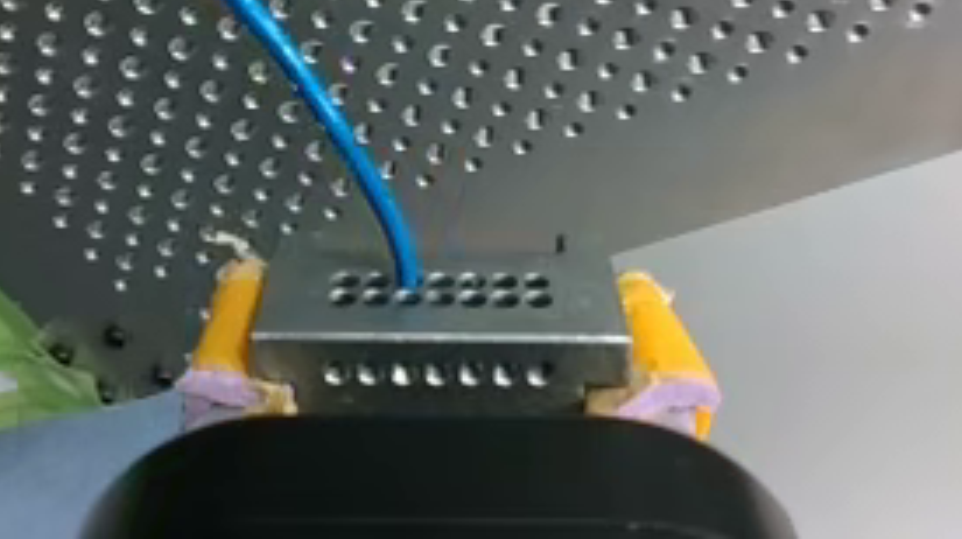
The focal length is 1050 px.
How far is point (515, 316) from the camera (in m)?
0.12
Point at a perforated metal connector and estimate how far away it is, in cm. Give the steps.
Position in the image: (435, 348)
Opposite edges: (257, 318), (624, 318)
Span in the image = 624 - 257 = 367 px
True span: about 4.0 cm
Distance = focal length * true span / span in the image = 1050 * 4.0 / 367 = 11.4 cm
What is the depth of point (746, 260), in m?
0.43
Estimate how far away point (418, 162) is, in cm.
39.6
